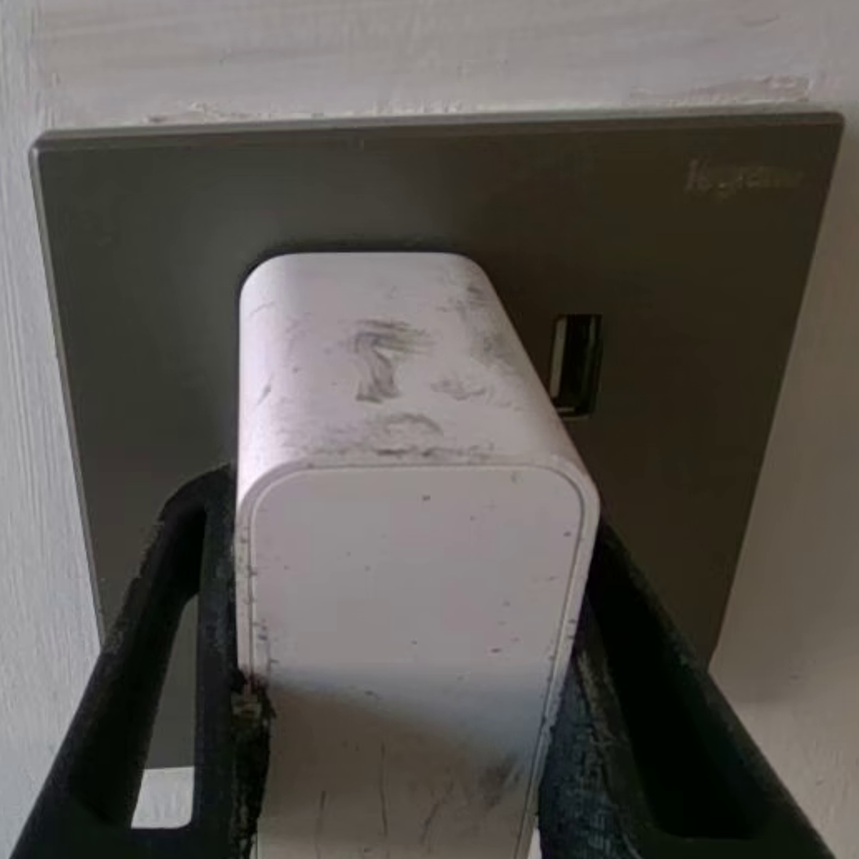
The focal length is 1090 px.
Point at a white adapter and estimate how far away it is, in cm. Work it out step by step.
Location: (421, 507)
Endpoints: (238, 584), (584, 584)
Size in the image = 584 - 238 = 346 px
Real size: about 3.0 cm
Depth = focal length * real size / size in the image = 1090 * 3.0 / 346 = 9.5 cm
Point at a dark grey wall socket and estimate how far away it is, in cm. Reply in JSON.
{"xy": [635, 220], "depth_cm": 11.8}
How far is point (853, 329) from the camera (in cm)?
13.5
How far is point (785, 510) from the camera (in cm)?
14.9
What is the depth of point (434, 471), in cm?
8.8
